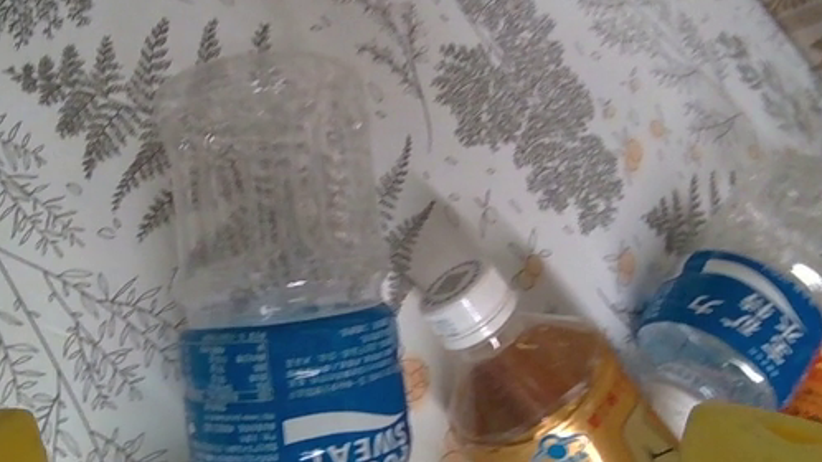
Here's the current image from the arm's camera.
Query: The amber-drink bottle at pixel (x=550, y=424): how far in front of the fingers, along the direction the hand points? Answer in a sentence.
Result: The forward offset of the amber-drink bottle at pixel (x=550, y=424) from the gripper's fingertips along the approach axis is 81 mm.
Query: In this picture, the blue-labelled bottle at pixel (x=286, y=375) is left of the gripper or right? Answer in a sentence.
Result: The lateral correction needed for the blue-labelled bottle at pixel (x=286, y=375) is to the left.
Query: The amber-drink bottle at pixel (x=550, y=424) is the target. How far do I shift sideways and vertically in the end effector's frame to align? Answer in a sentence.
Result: The alignment correction needed for the amber-drink bottle at pixel (x=550, y=424) in gripper coordinates is 61 mm to the right and 79 mm down.
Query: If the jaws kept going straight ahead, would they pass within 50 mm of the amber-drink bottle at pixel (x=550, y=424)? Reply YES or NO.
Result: NO.
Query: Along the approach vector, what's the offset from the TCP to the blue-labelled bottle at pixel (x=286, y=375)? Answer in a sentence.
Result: The forward distance from the fingertips along the tool axis to the blue-labelled bottle at pixel (x=286, y=375) is 54 mm.
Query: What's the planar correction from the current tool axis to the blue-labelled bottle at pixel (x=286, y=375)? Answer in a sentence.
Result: The sideways and vertical offset from the gripper's axis to the blue-labelled bottle at pixel (x=286, y=375) is 17 mm to the left and 36 mm down.
